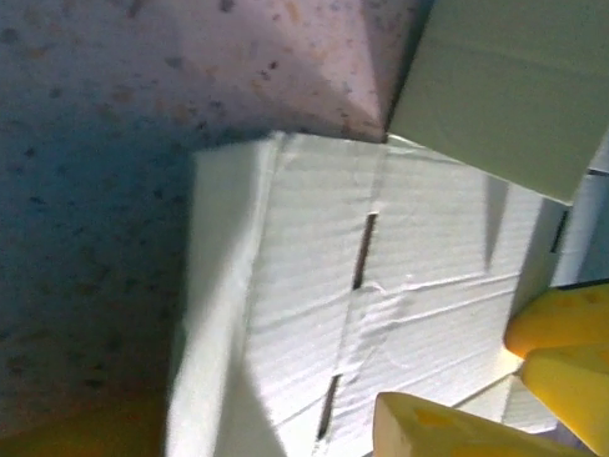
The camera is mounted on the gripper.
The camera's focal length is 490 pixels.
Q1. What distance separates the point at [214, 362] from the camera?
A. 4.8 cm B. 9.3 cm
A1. B.

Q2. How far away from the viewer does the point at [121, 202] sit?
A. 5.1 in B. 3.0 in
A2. B.

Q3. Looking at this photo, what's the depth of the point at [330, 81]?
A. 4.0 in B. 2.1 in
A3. A.

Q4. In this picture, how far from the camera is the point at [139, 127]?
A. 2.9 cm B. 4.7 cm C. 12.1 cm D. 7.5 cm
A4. D.

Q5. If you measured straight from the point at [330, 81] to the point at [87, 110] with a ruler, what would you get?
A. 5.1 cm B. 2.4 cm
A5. A.

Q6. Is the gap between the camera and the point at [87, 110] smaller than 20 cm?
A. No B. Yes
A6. B.

